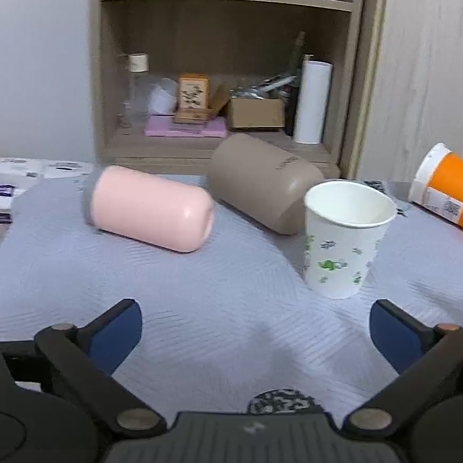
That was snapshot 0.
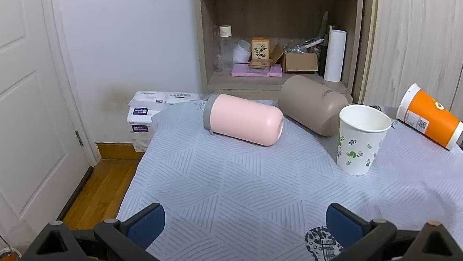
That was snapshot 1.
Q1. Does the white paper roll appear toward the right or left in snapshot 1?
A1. Right.

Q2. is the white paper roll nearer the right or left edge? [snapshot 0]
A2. Right.

